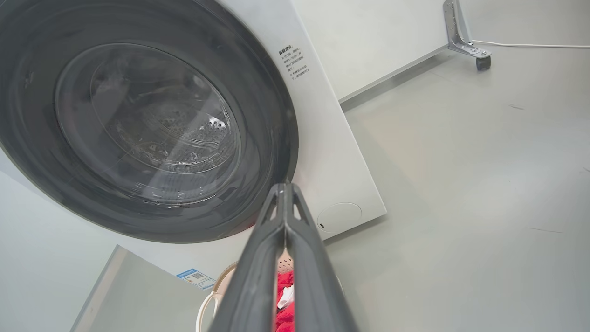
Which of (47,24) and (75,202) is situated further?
(75,202)

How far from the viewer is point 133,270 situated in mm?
1142

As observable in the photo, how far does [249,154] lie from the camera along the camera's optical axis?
1.421 ft

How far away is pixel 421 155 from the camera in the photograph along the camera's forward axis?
0.702m

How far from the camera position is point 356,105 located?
1.159 m

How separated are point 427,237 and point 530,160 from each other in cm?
29.8

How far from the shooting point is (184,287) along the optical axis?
834 mm

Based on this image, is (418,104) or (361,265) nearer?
(361,265)

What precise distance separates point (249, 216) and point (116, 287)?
116.8cm

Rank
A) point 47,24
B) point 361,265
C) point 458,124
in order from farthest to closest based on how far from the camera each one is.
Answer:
point 458,124, point 361,265, point 47,24

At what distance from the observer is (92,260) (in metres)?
1.097

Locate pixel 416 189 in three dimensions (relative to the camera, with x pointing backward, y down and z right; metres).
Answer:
(-0.620, 0.063, 0.333)

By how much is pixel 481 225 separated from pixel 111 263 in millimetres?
1616

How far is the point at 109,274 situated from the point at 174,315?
686mm

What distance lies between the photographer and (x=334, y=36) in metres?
0.917

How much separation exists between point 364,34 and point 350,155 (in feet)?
2.239

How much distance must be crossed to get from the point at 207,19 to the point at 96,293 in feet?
4.573

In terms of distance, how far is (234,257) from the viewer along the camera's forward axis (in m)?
0.588

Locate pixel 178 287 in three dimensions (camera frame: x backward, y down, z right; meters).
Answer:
(-0.856, 0.478, -0.461)

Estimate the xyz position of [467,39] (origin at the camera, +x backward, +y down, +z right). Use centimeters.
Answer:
(-97.9, -53.3, 72.9)

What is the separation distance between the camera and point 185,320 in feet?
2.322

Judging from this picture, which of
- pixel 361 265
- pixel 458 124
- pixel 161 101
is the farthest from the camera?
pixel 458 124
